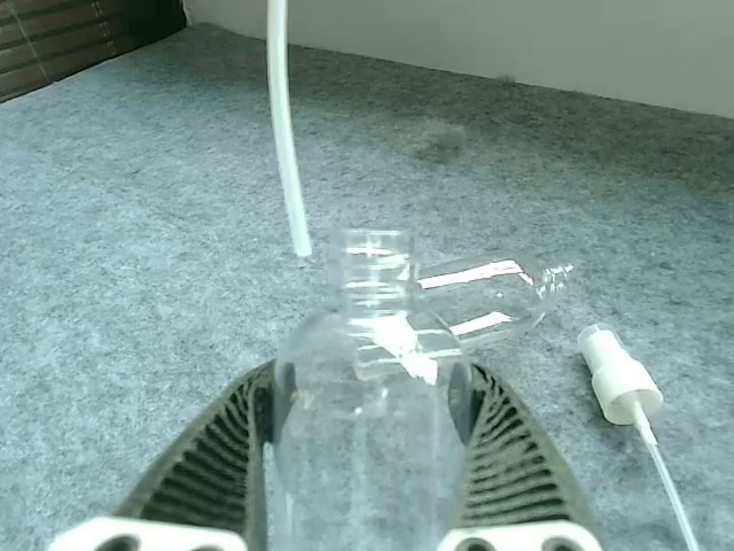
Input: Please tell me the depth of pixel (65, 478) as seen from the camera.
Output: 0.221 m
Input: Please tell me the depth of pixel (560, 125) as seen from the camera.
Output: 0.402 m
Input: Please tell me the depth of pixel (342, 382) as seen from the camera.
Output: 0.103 m
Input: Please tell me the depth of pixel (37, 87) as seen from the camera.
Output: 0.590 m
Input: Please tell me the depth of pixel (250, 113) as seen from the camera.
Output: 0.476 m
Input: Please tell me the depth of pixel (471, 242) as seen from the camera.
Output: 0.309 m
